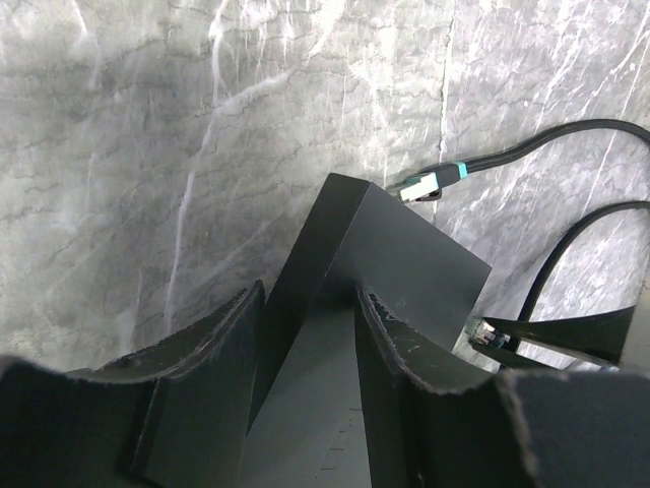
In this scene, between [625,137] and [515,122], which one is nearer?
[515,122]

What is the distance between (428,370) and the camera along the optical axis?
0.238ft

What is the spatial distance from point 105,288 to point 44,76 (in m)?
0.06

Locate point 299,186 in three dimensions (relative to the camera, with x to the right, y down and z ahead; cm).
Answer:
(-0.9, -2.3, 15.3)

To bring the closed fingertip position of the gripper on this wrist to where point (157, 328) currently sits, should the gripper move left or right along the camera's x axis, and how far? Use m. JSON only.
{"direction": "left", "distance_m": 0.051}

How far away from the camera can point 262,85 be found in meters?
0.13

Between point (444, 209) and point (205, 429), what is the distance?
16.3 centimetres

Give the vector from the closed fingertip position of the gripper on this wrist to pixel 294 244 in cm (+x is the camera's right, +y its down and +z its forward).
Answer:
(-0.6, -1.9, 1.0)

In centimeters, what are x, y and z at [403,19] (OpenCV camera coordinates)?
(3.2, -9.1, 15.9)

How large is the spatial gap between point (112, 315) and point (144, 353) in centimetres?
5.4

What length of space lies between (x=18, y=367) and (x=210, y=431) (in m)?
0.06

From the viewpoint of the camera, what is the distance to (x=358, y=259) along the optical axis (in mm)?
146

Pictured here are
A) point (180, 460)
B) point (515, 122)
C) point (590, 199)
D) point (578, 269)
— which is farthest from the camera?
point (578, 269)

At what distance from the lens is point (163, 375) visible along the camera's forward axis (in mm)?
64

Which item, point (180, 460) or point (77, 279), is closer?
point (180, 460)

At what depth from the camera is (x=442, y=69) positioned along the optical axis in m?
0.18

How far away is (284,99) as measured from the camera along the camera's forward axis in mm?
140

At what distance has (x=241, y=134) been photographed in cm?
13.4

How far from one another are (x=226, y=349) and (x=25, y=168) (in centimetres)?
7.2

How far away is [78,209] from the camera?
0.373 ft

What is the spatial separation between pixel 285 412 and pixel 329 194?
83mm

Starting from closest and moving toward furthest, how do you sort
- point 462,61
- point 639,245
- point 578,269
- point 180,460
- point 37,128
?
point 180,460, point 37,128, point 462,61, point 578,269, point 639,245

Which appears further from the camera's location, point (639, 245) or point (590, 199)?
point (639, 245)

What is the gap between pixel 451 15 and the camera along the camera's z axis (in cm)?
17.3

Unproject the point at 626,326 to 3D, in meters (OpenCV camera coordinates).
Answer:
(0.122, 0.032, 0.158)

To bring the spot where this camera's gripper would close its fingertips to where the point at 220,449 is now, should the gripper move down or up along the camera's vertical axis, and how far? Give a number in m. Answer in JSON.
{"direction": "down", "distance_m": 0.029}

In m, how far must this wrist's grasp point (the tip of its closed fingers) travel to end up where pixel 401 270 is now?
0.04
